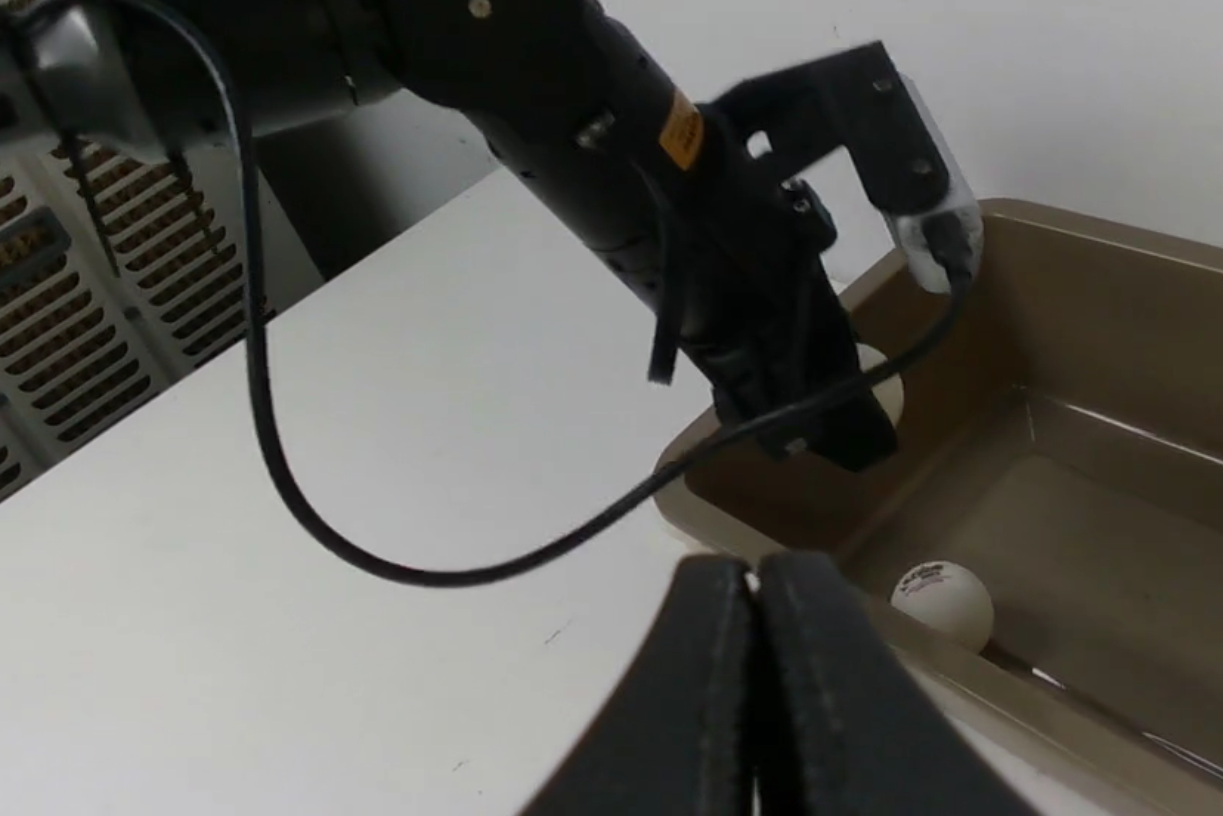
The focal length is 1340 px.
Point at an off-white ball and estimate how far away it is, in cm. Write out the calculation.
Location: (943, 596)
Opposite edges: (906, 574), (993, 625)
Size in the image = sqrt((993 - 906)^2 + (625 - 574)^2) = 101 px
Real size: about 3.8 cm
Distance = focal length * real size / size in the image = 1340 * 3.8 / 101 = 50.4 cm
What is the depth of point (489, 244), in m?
0.929
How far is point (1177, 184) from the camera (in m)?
0.563
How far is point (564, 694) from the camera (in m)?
0.585
